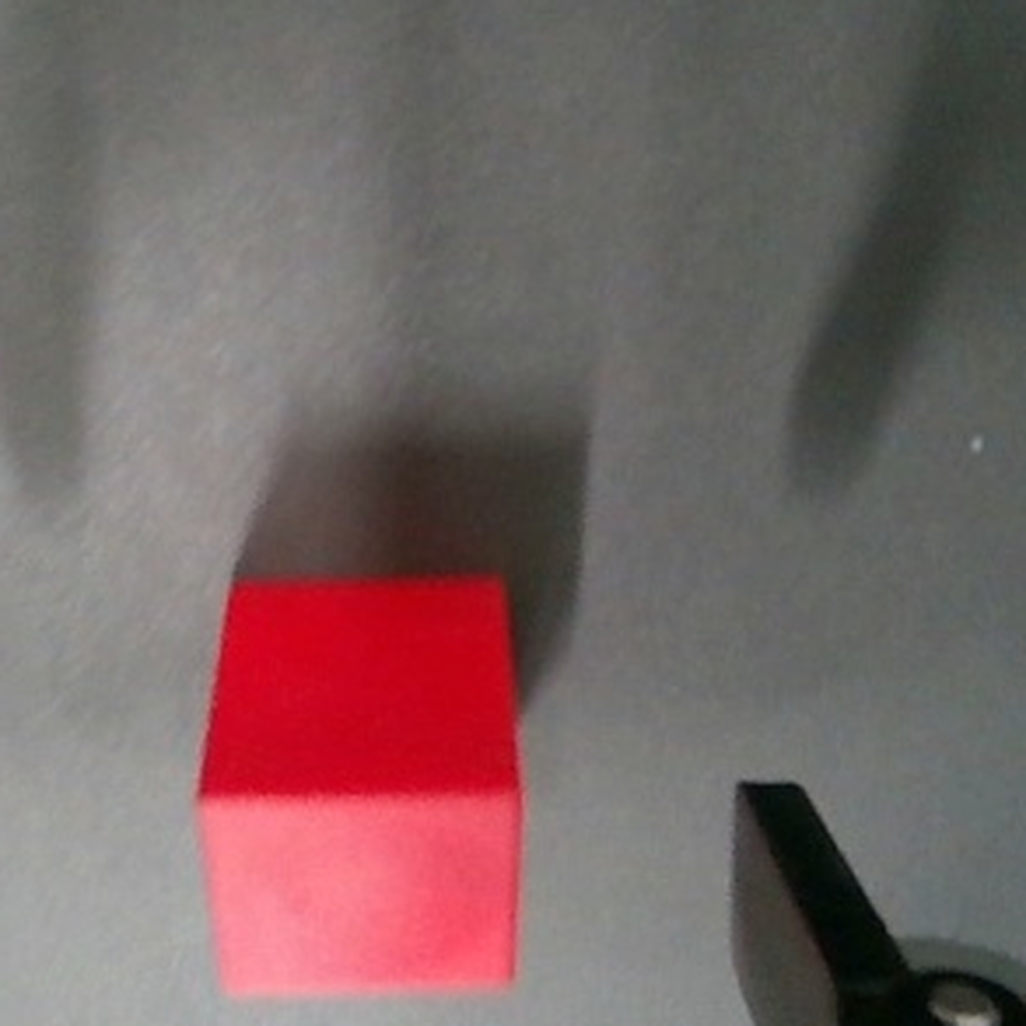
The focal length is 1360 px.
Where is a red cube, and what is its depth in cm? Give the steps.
Pixel: (362, 754)
Edges: (360, 583), (360, 989)
Apparent size = 989 - 583 = 406 px
Real size ≈ 4.6 cm
Distance = focal length · real size / apparent size = 1360 · 4.6 / 406 = 15.4 cm
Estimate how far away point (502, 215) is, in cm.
14.4
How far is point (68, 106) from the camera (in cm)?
13.8
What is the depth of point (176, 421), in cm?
15.8
